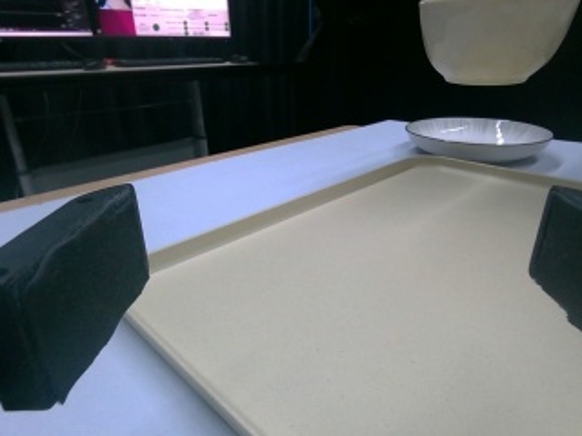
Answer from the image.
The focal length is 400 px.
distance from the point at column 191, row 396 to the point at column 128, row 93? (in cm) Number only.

172.9

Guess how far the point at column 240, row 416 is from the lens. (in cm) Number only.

13.9

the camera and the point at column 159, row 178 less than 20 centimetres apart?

No

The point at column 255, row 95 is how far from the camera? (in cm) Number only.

175.7

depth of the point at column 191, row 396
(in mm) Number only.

165

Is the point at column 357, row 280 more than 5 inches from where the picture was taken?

Yes

